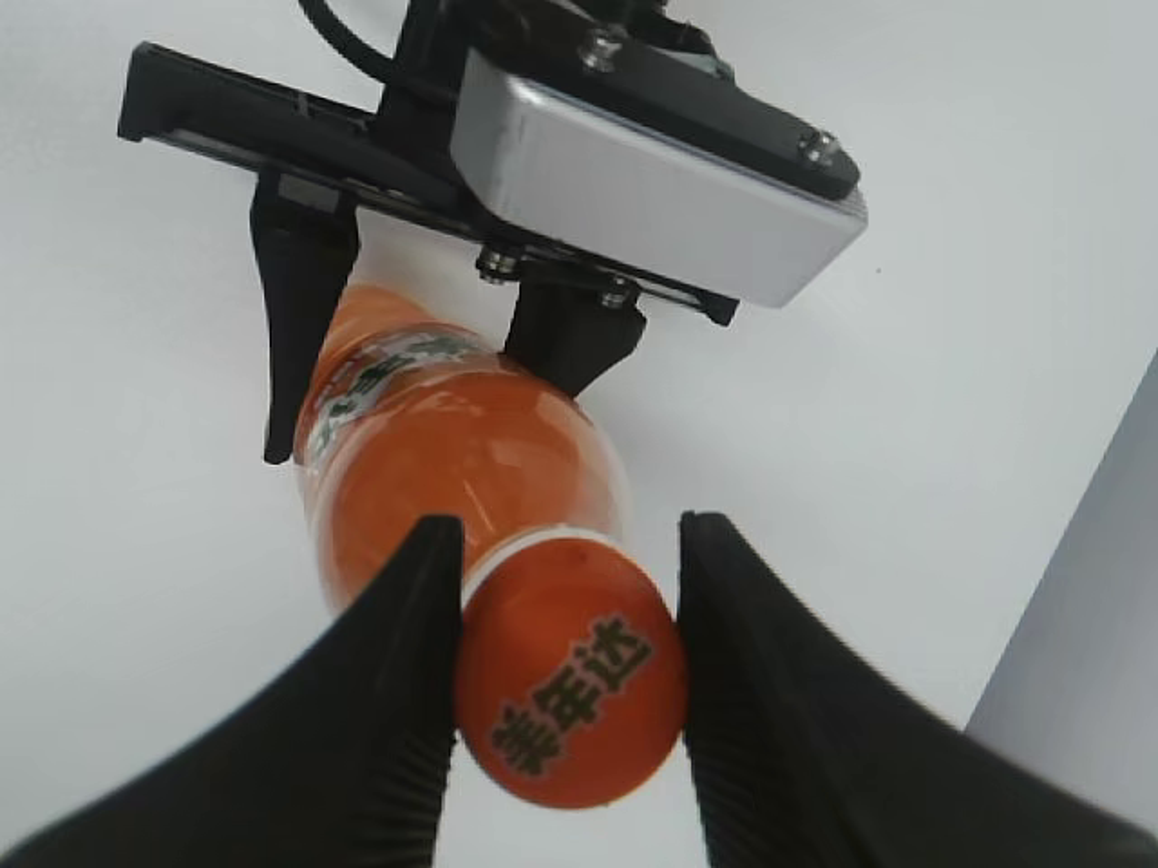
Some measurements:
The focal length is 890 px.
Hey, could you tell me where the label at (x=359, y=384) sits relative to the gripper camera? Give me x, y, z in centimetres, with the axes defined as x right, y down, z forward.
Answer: [-4.9, -0.4, 19.5]
